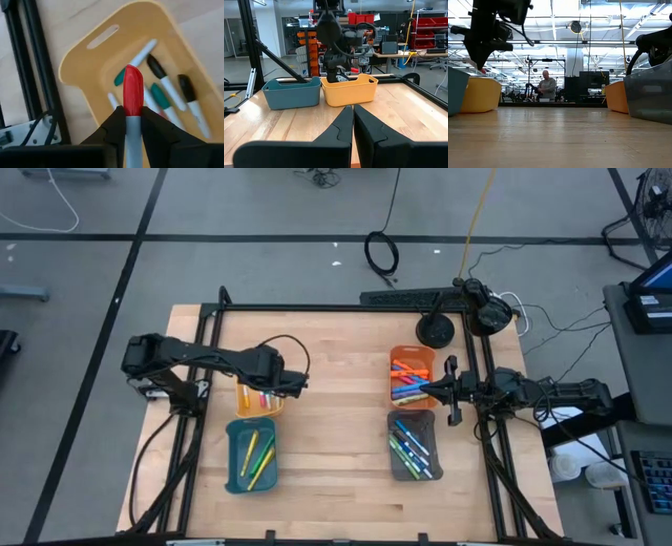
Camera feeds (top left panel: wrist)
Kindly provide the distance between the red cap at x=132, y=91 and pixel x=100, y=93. 14.1cm.
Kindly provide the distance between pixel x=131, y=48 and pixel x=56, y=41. 15.4cm.
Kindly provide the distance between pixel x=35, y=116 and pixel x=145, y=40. 24.2cm.
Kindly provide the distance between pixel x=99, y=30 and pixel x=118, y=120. 12.4cm.
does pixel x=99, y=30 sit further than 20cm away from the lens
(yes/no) No.
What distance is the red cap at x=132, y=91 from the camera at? 10.1cm.
